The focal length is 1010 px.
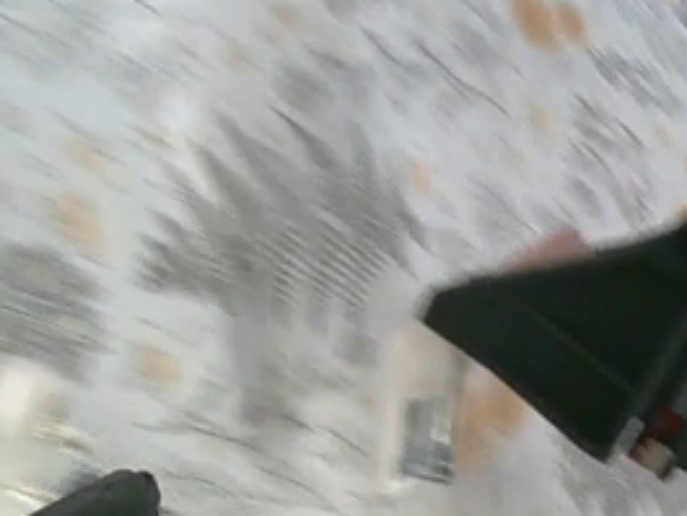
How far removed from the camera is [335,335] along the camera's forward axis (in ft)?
1.43

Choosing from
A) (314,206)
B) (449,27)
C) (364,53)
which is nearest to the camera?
(314,206)

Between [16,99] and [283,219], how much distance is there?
114 millimetres

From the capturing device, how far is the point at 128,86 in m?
0.41

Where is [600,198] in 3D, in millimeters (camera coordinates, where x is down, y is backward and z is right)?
(-36, -601, 155)

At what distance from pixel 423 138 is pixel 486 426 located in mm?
146

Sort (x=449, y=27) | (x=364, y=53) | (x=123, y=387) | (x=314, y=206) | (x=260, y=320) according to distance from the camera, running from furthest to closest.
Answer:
(x=449, y=27) → (x=364, y=53) → (x=314, y=206) → (x=260, y=320) → (x=123, y=387)

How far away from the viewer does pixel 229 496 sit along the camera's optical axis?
38.2cm

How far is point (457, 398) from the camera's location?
47.4cm

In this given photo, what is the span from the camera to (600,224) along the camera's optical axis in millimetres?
593

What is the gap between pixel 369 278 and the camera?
0.46 m

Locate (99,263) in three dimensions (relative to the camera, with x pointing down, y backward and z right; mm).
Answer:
(3, -377, -86)

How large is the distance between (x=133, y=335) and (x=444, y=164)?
203 millimetres

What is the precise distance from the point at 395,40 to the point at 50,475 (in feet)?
0.91

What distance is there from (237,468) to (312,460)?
0.04m

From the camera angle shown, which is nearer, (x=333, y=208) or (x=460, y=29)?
(x=333, y=208)

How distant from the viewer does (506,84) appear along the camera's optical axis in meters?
0.57

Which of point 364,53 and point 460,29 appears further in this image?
point 460,29

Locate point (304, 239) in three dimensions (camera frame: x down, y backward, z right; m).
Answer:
(-0.007, -0.442, -0.016)

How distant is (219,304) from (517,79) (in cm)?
25.7

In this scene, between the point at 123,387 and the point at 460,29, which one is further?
the point at 460,29

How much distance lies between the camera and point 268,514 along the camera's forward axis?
0.39m

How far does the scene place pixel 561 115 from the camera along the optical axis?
0.60 meters
